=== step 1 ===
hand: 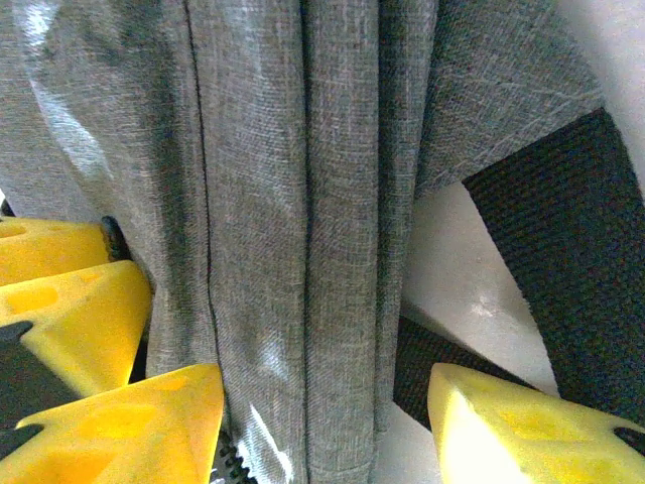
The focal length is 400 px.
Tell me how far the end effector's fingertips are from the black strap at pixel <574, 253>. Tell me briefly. approx 6.0 cm
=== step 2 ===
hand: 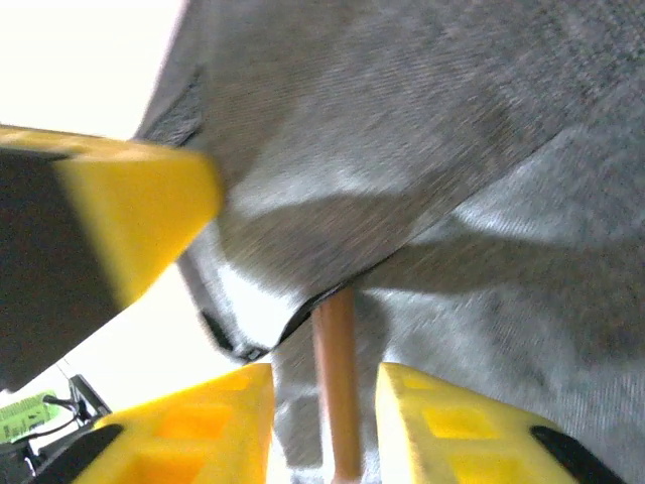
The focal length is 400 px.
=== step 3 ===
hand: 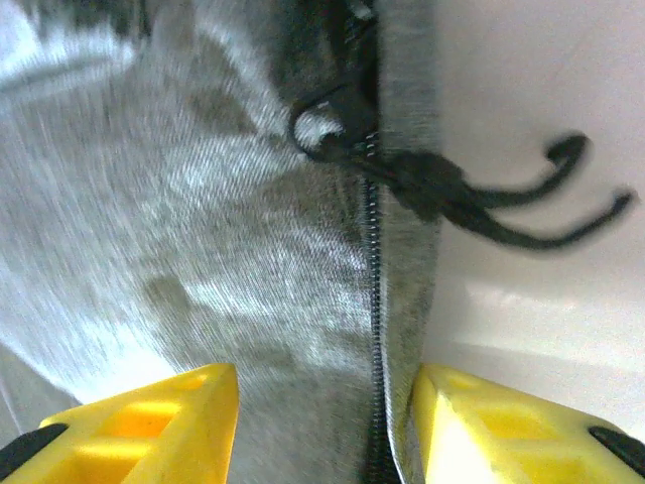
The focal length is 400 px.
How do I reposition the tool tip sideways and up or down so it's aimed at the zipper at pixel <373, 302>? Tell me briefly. That's 1.3 cm right and 1.0 cm up.
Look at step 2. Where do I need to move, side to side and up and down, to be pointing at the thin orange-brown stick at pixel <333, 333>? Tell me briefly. Roughly 0.2 cm right and 0.0 cm up.
